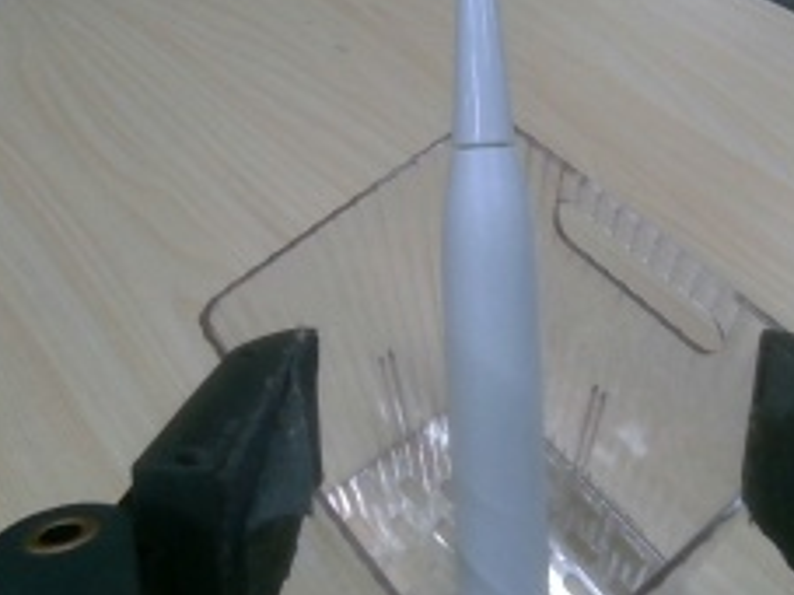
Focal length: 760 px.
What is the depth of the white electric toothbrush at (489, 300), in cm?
19.2
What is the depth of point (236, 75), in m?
0.398
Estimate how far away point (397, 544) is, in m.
0.248
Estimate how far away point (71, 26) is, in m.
0.429
